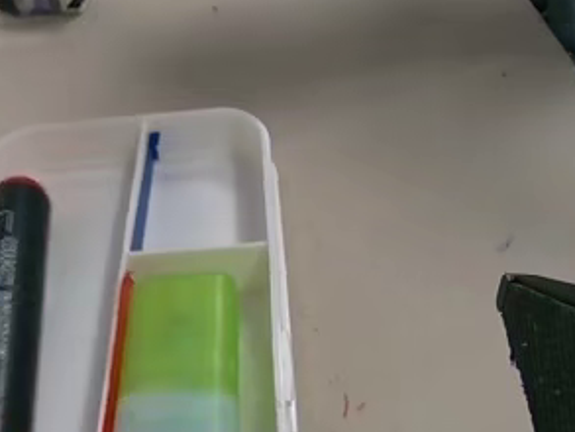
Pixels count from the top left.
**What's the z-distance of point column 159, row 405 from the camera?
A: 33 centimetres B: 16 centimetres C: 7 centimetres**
B: 16 centimetres

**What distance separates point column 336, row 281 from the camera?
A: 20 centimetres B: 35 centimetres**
A: 20 centimetres

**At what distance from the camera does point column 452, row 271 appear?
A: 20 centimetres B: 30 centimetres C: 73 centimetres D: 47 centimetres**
A: 20 centimetres

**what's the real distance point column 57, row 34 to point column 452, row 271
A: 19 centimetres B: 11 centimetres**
A: 19 centimetres

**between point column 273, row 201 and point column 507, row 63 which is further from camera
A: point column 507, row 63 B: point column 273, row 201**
A: point column 507, row 63

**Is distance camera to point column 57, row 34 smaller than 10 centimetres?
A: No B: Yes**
A: No

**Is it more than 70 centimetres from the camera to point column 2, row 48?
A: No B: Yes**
A: No

